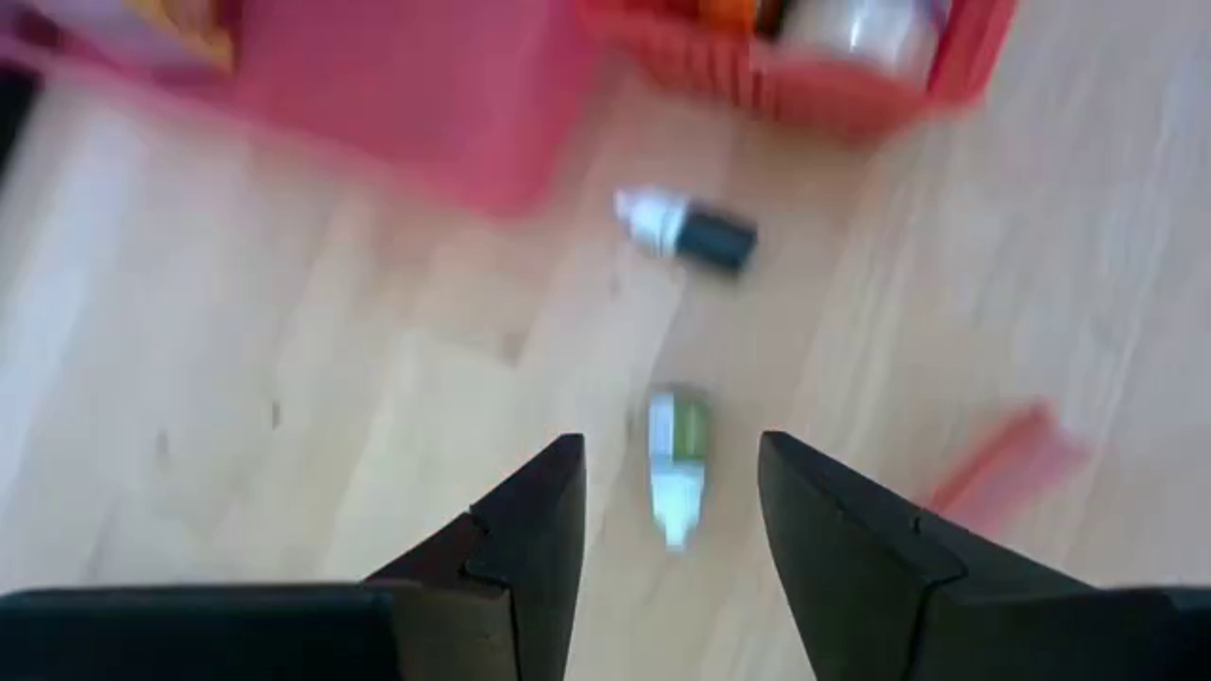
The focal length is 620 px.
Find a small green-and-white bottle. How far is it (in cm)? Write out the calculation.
Position in the image: (676, 420)
Opposite edges: (649, 469), (708, 469)
Apparent span = 708 - 649 = 59 px
Physical span ≈ 1.9 cm
Depth = focal length × physical span / apparent span = 620 × 1.9 / 59 = 20.0 cm
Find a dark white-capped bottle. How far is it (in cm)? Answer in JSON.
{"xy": [691, 233], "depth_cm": 20.3}
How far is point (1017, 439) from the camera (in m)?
0.18
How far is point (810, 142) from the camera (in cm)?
21.4
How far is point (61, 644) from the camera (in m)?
0.04
